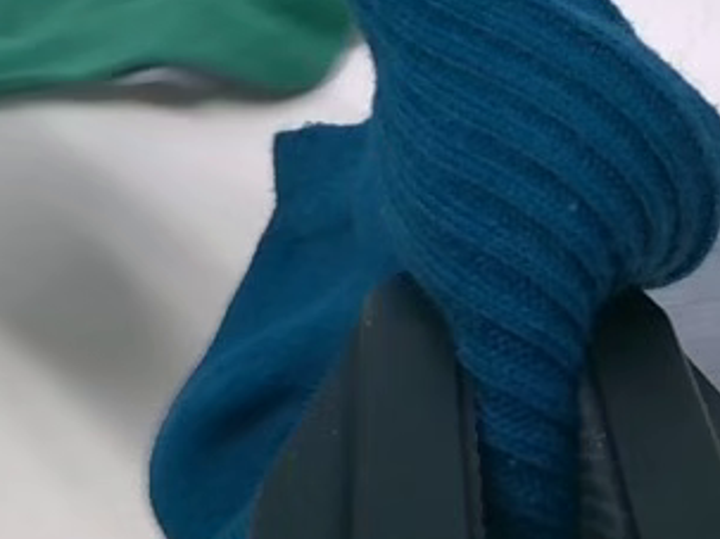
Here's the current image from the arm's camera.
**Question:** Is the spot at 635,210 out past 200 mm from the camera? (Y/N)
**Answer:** N

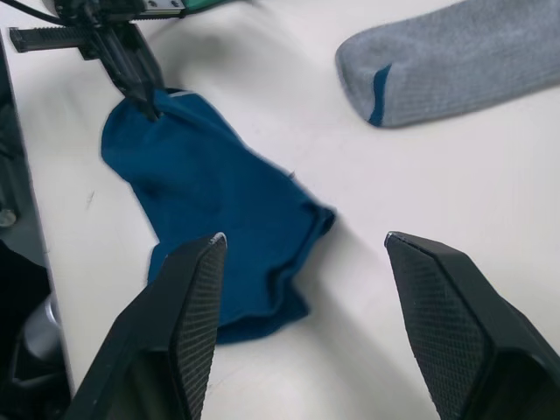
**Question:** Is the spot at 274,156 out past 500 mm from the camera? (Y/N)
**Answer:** N

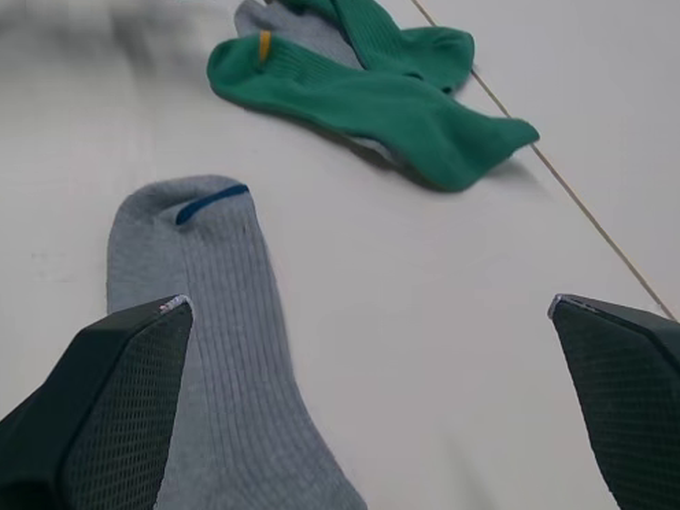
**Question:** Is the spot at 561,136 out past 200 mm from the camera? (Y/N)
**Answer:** Y

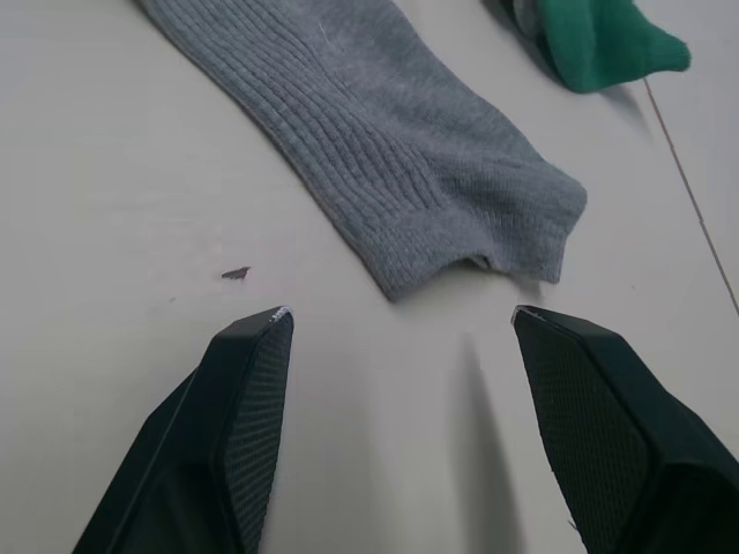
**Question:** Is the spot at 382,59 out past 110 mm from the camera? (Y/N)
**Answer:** Y

